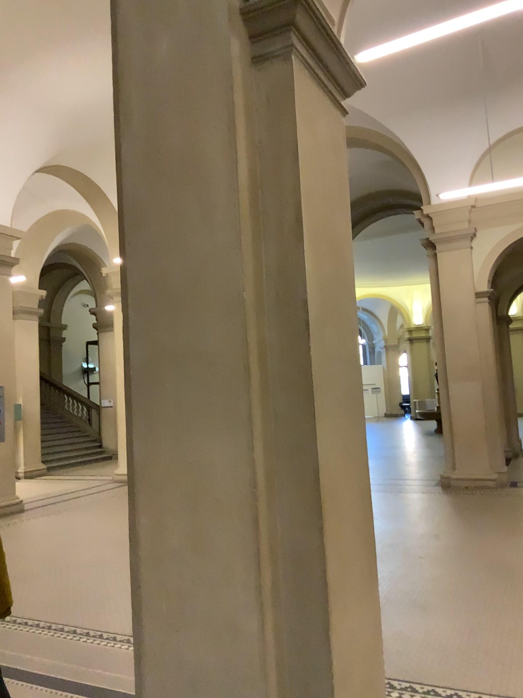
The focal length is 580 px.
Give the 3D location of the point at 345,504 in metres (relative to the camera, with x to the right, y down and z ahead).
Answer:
(0.35, 0.67, 2.39)

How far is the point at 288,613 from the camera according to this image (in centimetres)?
209

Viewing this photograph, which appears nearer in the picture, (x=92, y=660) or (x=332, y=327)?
(x=332, y=327)

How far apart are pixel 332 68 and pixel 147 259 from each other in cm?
115

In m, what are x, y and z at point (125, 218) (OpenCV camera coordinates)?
(-0.55, -0.50, 2.36)

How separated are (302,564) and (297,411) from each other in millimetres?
563

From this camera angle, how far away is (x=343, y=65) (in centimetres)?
253

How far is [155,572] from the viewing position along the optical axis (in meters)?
2.22

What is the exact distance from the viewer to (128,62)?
242 cm

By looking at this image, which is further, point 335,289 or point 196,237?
point 335,289

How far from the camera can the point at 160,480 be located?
2.23 m

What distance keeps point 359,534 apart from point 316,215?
1.35 m

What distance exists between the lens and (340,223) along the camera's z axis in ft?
8.36

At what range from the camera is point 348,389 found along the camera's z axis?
2557mm

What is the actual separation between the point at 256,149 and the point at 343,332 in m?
0.86

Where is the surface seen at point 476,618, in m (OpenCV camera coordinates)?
(1.50, 1.92, 4.00)

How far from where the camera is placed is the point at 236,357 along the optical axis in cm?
213

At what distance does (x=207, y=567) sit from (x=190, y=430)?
19.6 inches

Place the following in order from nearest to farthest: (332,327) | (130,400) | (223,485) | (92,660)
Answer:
(223,485) < (130,400) < (332,327) < (92,660)

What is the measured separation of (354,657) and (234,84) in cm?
231

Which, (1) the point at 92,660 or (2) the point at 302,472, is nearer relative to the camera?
(2) the point at 302,472

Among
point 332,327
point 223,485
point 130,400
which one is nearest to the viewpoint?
point 223,485

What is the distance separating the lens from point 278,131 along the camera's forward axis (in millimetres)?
2320
